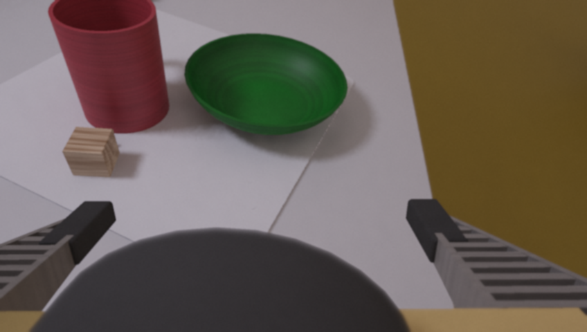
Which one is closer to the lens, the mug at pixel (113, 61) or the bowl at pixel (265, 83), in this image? mug
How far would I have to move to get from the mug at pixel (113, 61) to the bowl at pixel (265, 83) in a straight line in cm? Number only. 16.1
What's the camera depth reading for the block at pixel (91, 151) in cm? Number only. 26.7
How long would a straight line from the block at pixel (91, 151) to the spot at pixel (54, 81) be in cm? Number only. 14.2
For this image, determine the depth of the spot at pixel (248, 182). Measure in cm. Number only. 30.3
